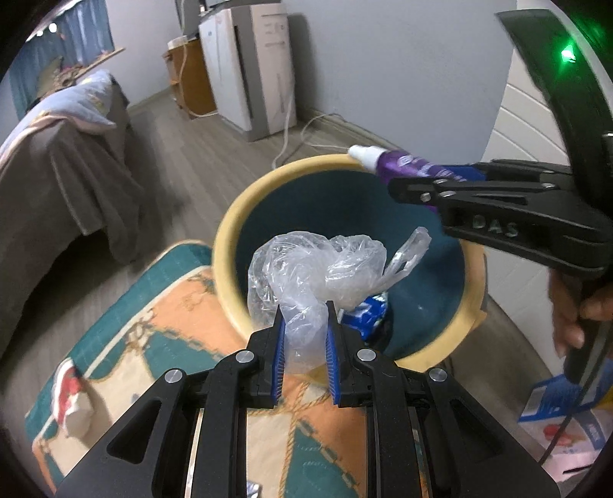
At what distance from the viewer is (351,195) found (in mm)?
308

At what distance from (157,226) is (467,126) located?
0.891 m

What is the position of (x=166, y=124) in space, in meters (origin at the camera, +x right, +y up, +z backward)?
(-0.930, 0.850, -1.182)

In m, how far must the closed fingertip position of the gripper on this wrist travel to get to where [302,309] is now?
0.033

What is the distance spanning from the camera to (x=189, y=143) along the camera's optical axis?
36.23 inches

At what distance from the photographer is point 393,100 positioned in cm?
54.2

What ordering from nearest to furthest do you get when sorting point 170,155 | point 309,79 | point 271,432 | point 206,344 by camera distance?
point 271,432 < point 206,344 < point 309,79 < point 170,155

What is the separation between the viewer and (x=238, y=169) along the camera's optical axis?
0.739 metres

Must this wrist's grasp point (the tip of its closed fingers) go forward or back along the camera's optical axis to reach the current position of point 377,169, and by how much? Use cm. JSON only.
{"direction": "forward", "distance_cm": 3.5}

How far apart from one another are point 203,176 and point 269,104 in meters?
0.376

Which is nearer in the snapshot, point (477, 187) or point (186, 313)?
point (477, 187)

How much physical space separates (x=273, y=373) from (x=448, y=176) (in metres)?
0.152

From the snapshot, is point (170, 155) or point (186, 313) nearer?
point (186, 313)

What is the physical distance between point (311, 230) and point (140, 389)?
0.946 ft

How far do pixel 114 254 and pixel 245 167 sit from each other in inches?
19.85

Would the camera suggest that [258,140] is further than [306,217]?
Yes

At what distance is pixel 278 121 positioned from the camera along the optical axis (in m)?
0.845

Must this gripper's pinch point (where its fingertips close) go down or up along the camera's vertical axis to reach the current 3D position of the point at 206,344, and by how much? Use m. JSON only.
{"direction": "down", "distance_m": 0.044}

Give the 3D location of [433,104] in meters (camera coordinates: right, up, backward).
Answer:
(0.322, 0.380, -0.450)

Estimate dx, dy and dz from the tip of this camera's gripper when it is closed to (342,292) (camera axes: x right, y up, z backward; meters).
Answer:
(0.019, 0.014, 0.008)

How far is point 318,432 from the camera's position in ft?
0.436

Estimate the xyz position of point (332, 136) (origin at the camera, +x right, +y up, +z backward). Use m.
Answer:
(0.099, 0.444, -0.822)

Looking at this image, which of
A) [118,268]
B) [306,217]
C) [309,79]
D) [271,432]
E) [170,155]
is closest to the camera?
[271,432]

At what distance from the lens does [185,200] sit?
2.191 ft

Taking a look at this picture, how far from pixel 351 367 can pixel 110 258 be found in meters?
0.790

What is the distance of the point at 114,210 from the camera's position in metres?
0.474

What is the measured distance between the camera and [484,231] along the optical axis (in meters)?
0.071
